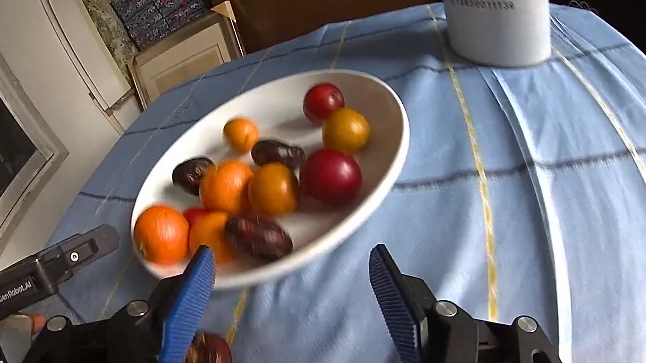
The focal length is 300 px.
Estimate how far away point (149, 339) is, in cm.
6.3
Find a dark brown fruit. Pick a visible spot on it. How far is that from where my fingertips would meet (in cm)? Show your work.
Where the fingertips would meet: at (296, 256), depth ≈ 12.9 cm
Dark brown fruit: at (257, 236), depth ≈ 16.3 cm
Ahead = object depth - fingertip depth = 16.3 - 12.9 = 3.4 cm
Right of the fingertips ≈ -2.1 cm
Down from the fingertips ≈ -0.2 cm
Total distance = sqrt(ahead^2 + right^2 + down^2) = sqrt(3.4^2 + (-2.1)^2 + (-0.2)^2) = 4.0 cm
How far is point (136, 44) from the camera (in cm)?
137.2
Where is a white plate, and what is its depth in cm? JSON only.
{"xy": [316, 228], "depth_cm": 19.7}
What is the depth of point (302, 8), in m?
1.000
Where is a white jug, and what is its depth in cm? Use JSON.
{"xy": [489, 31], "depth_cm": 23.8}
